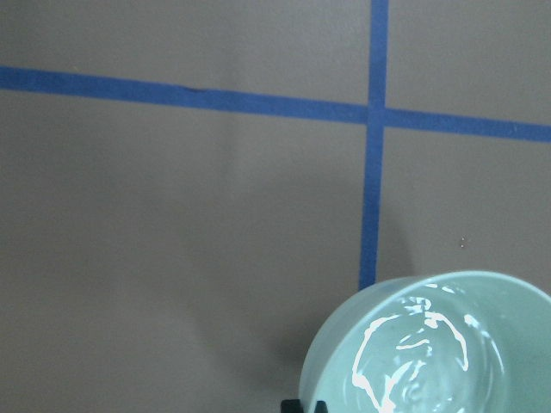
| depth at the surface at (291,317) | 219 millimetres |
| the surface at (501,388) depth value | 209 millimetres |
| the surface at (430,164) vs the surface at (73,152) closest | the surface at (73,152) |
| nearer to lens (the surface at (473,47) / the surface at (7,314)) | the surface at (7,314) |
| the surface at (360,258) z distance from camera | 225 millimetres |
| 3D dist the surface at (430,164) to the surface at (73,152) | 191 millimetres |
| the surface at (291,317) / the surface at (473,47) distance | 188 millimetres |
